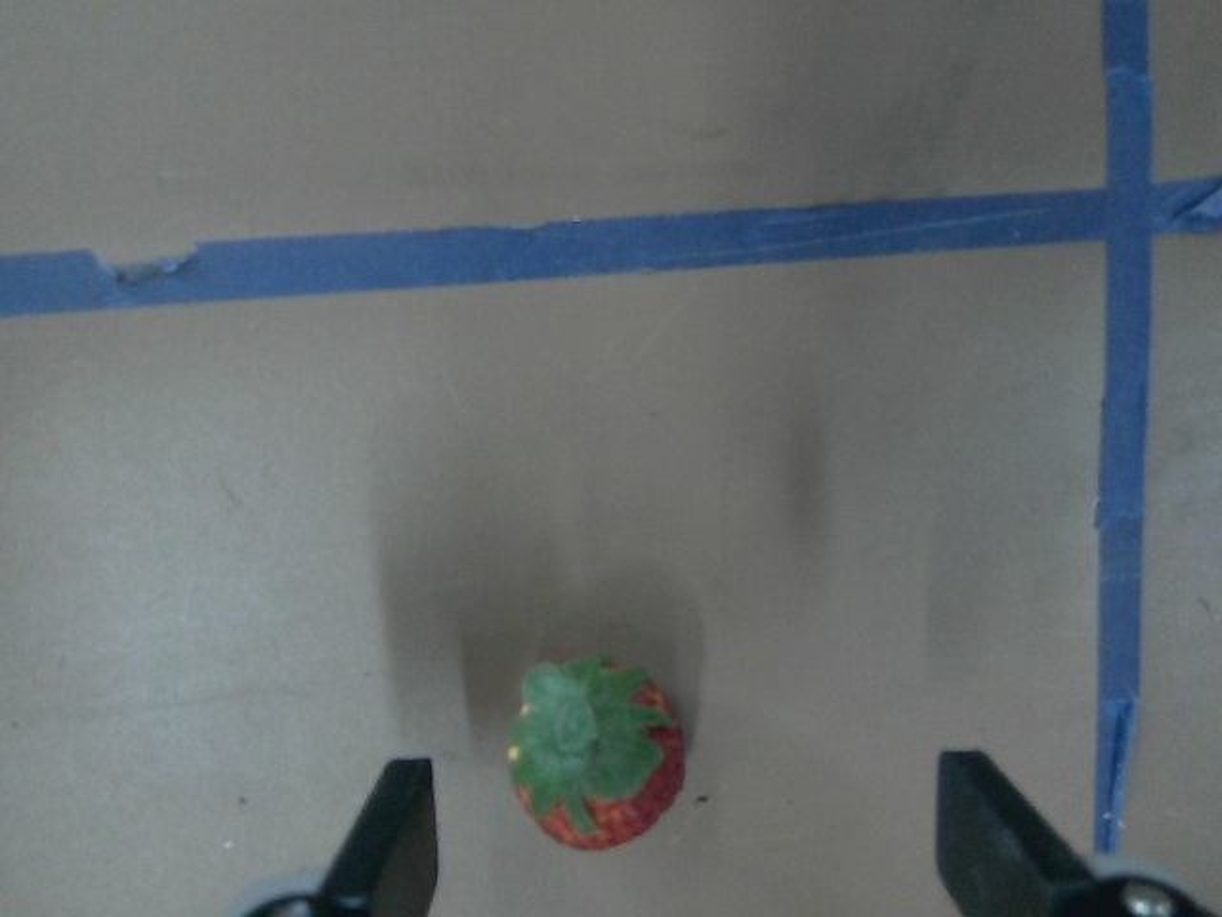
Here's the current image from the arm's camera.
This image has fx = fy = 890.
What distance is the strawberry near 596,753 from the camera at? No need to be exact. 0.14 m from the camera.
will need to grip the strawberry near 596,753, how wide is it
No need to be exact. Approximately 0.03 m.
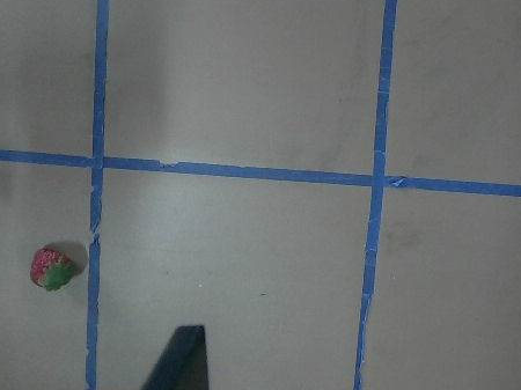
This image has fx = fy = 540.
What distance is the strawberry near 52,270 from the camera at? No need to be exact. 0.45 m from the camera.
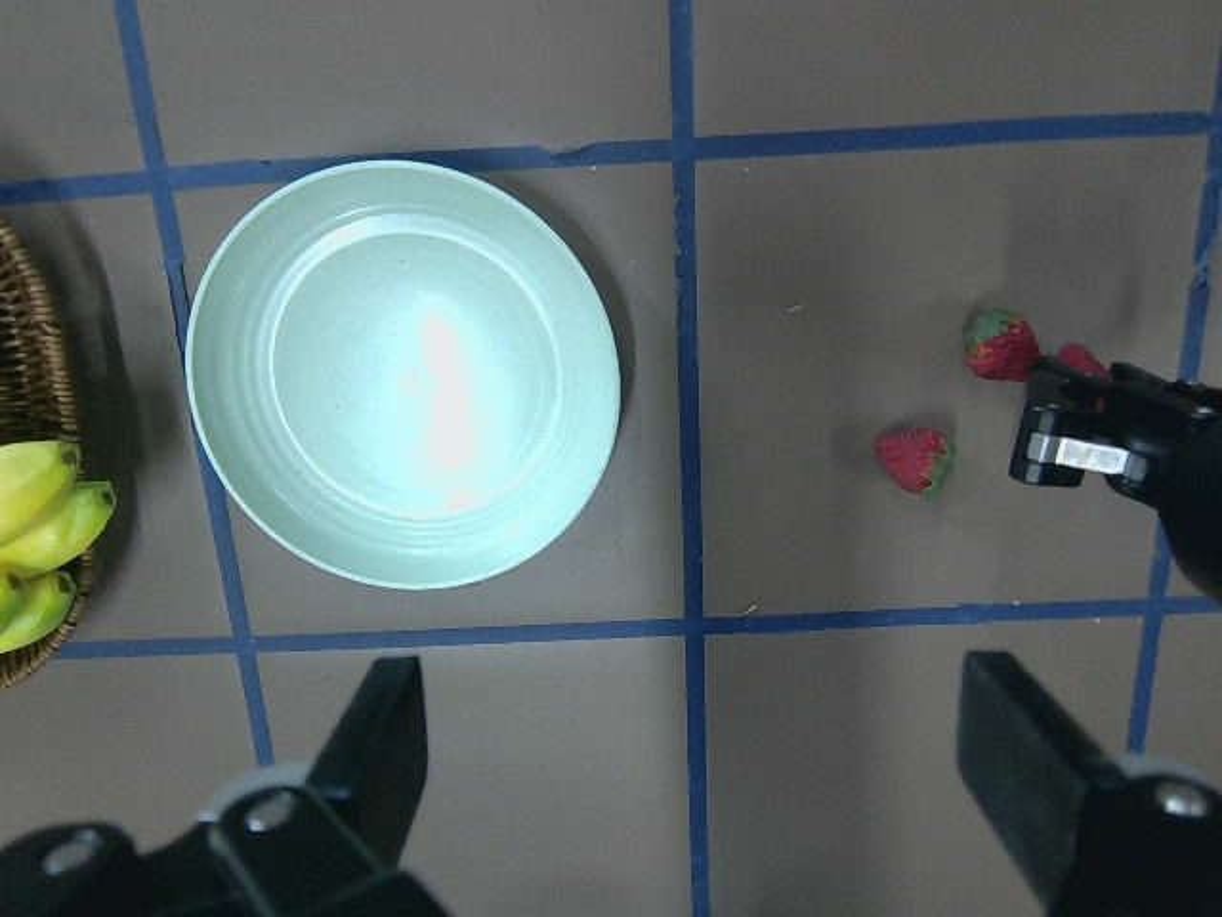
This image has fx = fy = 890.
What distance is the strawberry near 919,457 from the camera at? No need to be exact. 0.41 m from the camera.
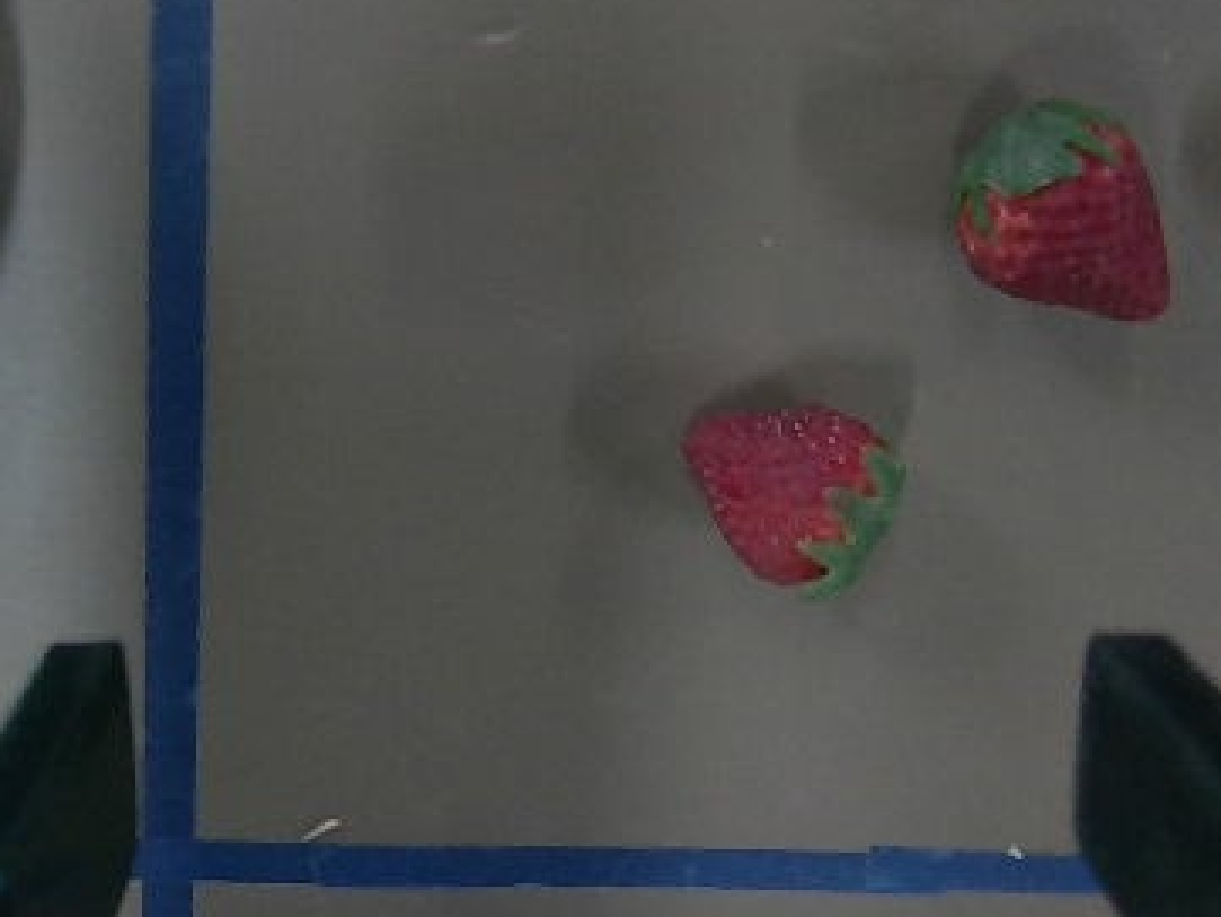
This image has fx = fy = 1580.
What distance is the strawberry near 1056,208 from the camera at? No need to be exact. 0.24 m from the camera.
